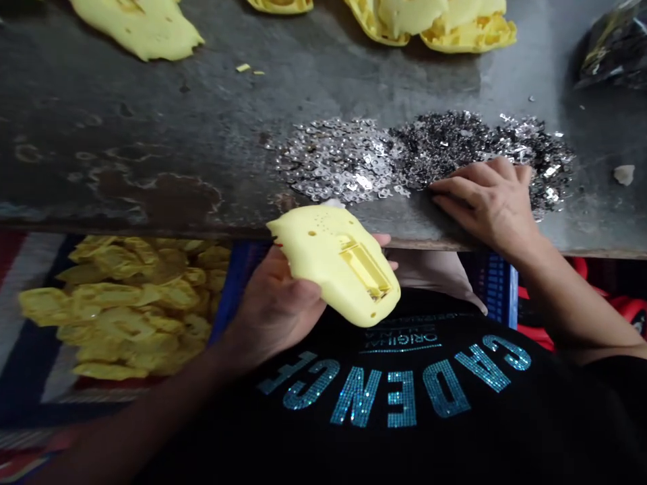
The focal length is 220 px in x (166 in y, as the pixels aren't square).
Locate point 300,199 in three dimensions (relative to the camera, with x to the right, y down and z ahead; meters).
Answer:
(-0.020, -0.058, 0.253)

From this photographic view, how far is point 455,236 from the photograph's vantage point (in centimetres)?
21.4

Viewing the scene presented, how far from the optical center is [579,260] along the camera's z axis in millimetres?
425

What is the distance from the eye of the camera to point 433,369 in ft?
0.450

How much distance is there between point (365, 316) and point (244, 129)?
27.0 cm

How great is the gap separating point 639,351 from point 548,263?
0.458ft

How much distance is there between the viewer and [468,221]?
0.182m

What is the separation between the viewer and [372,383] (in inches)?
5.84

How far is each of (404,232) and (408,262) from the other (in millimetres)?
172

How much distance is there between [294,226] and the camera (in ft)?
0.489

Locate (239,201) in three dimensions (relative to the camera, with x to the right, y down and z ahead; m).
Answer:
(-0.073, -0.054, 0.268)

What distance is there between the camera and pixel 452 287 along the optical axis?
320mm

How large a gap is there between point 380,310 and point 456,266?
0.911 feet

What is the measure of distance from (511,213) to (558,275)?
0.337ft

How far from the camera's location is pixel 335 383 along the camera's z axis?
154 millimetres

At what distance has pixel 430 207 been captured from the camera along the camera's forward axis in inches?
8.78

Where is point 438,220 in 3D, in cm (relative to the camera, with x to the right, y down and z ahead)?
(12.2, -3.4, 22.1)
